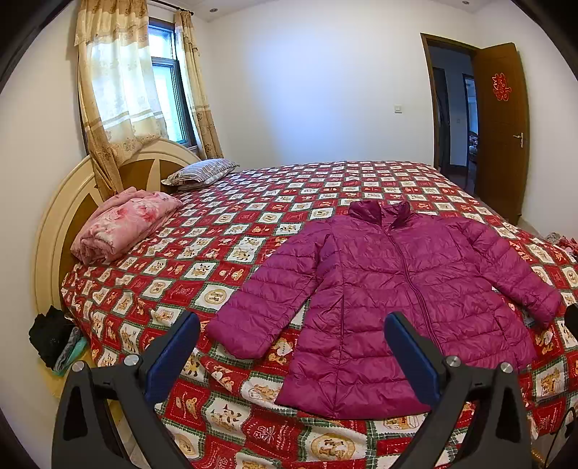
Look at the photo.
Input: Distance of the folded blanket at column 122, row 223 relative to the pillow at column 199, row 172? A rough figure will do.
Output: Somewhere around 83 centimetres.
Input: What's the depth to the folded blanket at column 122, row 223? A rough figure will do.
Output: Somewhere near 73 centimetres.
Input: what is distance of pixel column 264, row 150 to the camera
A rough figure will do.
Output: Approximately 241 centimetres.
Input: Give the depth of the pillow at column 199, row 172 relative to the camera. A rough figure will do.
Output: 143 centimetres or so.
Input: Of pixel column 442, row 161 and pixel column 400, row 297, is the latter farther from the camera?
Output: No.
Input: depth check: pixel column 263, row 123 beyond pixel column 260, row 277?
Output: Yes.
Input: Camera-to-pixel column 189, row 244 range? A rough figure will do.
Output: Estimated at 74 centimetres.
